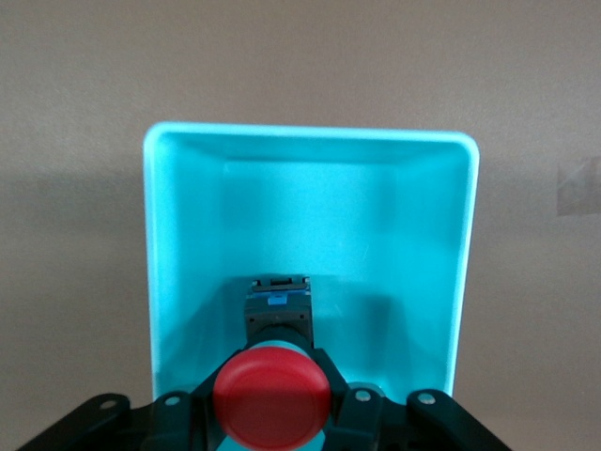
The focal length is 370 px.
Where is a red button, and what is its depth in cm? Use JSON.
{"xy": [272, 398], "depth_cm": 11.9}
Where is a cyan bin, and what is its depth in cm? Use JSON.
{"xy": [188, 262], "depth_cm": 15.1}
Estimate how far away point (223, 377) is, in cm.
11.9
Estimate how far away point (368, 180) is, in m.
0.185
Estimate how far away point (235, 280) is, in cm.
19.5
